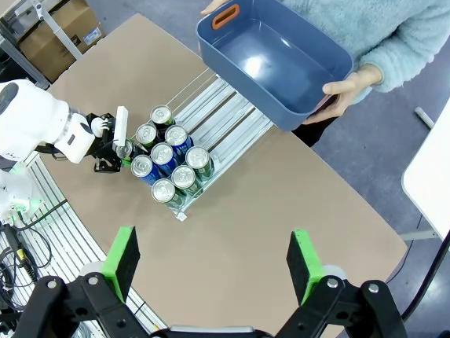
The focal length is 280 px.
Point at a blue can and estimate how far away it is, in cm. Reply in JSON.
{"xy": [143, 168], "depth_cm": 61.7}
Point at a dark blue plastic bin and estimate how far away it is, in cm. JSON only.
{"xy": [272, 55], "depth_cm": 59.4}
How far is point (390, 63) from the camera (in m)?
0.485
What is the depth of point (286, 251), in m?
0.665
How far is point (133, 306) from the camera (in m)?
0.782
